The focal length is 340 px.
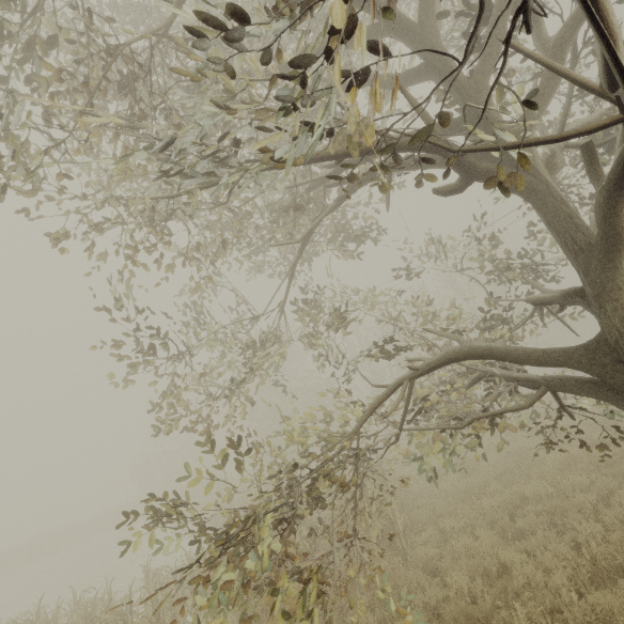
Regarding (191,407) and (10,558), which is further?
(191,407)

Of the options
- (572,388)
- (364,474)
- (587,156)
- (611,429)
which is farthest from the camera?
(611,429)

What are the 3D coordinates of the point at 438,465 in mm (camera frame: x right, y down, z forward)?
(5411, 6550, 15021)

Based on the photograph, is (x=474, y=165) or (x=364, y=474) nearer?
(x=474, y=165)

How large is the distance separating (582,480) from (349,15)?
11.2 metres

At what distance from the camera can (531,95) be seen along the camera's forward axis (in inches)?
124

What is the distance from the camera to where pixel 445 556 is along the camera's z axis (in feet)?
26.4

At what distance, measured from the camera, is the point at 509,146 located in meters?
2.55

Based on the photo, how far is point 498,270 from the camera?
765 centimetres

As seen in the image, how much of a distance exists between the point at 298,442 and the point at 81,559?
30.7 m

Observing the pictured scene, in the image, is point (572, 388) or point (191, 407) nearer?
point (572, 388)

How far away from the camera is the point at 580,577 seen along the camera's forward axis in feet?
18.4

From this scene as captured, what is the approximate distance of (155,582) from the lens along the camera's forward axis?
33.9 ft

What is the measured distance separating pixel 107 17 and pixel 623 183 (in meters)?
5.67

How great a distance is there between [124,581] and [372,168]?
22768mm

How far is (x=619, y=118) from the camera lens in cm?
248

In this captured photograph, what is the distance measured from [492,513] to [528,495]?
3.38ft

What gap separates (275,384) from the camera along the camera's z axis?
9514 mm

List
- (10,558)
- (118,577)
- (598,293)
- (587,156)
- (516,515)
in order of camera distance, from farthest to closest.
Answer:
(10,558)
(118,577)
(516,515)
(598,293)
(587,156)

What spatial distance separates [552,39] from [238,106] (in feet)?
13.8

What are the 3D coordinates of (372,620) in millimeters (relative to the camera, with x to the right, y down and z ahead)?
(1032, 5310, 6121)

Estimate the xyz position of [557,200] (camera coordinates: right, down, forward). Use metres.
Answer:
(2.94, -1.35, 4.11)
